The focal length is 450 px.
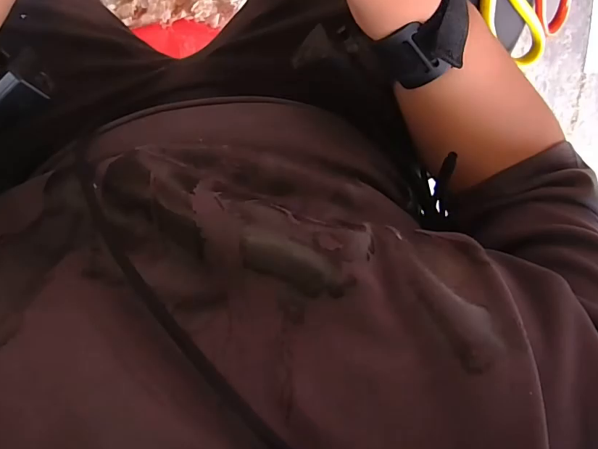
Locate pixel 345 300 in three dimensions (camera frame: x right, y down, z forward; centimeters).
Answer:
(1.9, 3.0, 17.4)

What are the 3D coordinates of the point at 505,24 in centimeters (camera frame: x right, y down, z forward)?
(15.3, -13.2, 27.0)

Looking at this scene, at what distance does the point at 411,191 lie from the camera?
11.82 inches

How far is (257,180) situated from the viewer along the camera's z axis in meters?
0.23

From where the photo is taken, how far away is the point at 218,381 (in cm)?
14.8

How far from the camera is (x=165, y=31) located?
1.894 feet

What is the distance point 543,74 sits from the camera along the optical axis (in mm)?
958

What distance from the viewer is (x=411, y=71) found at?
0.23m

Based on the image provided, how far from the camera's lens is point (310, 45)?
25.5 cm

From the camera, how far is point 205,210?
19.0 centimetres

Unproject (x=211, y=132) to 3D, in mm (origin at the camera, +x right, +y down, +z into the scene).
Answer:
(-49, -51, 243)

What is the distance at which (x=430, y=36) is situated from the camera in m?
0.21
